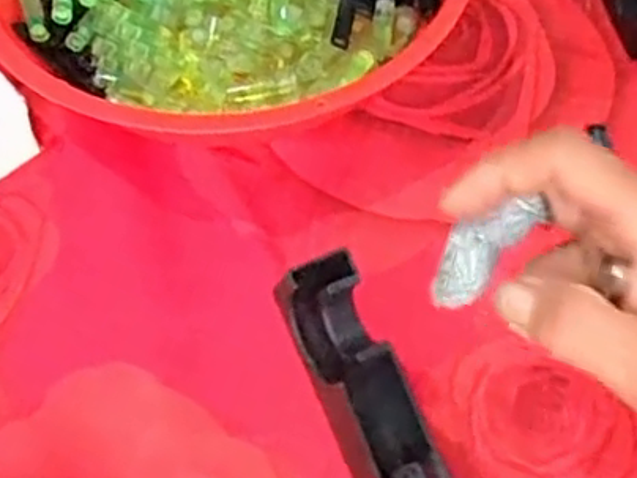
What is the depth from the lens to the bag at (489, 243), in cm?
30.0
